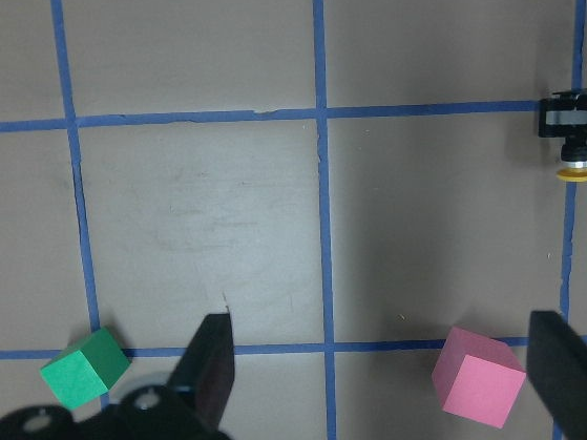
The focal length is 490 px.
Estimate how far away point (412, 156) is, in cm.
46.3
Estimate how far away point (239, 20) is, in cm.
44.1
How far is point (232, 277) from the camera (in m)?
0.485
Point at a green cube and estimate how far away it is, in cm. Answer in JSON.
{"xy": [89, 367], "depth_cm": 44.9}
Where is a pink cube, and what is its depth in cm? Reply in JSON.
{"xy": [479, 375], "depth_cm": 43.7}
